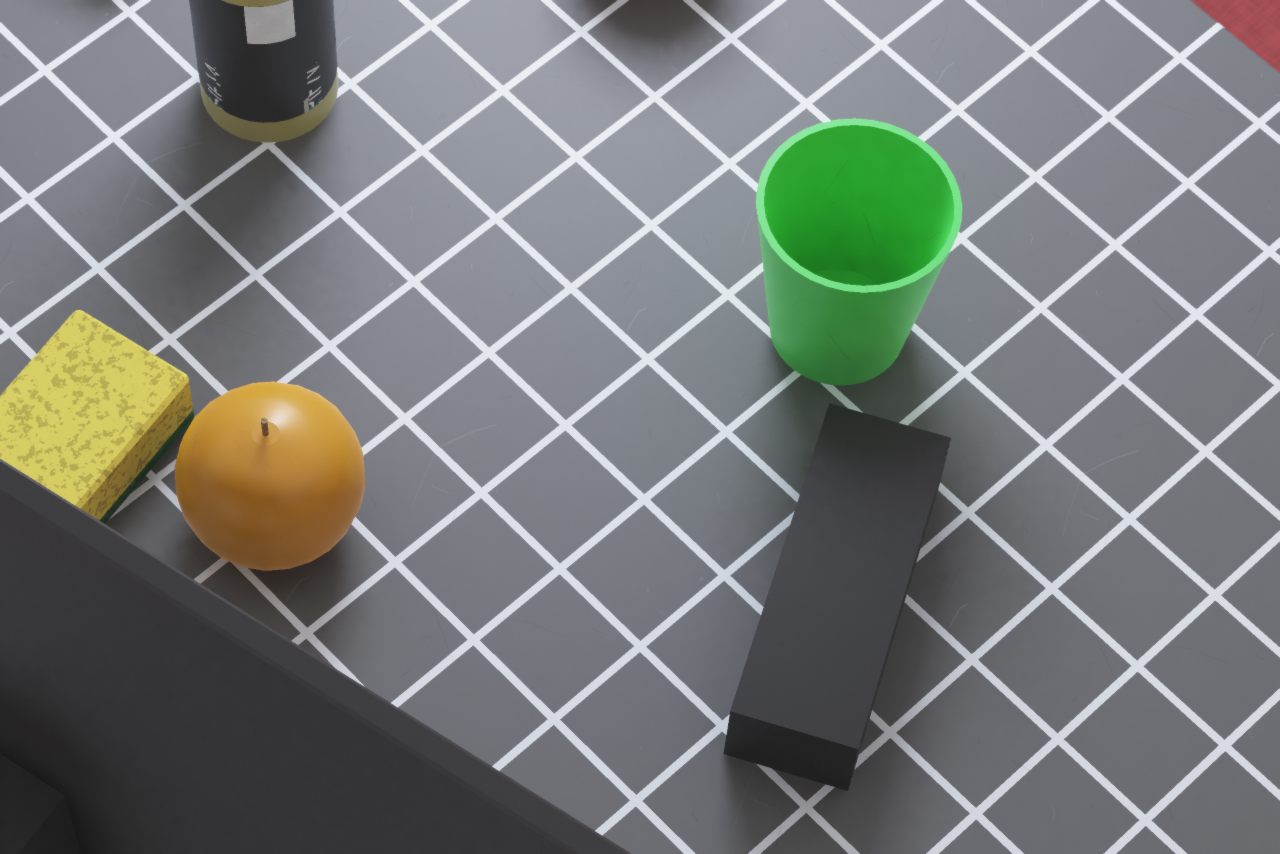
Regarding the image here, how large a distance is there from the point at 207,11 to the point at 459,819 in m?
0.630

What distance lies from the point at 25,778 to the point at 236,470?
1.016ft

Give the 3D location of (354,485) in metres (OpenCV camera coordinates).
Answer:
(-0.110, 0.023, 1.311)

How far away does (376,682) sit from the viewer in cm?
132.1

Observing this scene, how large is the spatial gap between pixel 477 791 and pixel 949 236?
0.574m

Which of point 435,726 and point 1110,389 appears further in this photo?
point 1110,389

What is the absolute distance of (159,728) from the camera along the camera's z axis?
89.6 cm

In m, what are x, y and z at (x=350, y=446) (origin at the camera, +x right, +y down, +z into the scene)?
(-0.112, 0.008, 1.312)

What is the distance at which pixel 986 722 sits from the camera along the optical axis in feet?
4.342

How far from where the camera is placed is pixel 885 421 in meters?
1.341

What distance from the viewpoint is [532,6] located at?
148.2cm

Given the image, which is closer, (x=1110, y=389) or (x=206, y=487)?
(x=206, y=487)

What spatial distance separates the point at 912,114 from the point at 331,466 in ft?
1.058

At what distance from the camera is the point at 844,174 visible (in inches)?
53.89

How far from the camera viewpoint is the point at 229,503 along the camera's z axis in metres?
1.292

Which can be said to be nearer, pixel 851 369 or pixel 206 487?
pixel 206 487

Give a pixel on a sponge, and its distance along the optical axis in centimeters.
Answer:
(92, 415), 133.6 centimeters

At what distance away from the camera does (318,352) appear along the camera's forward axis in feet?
4.568
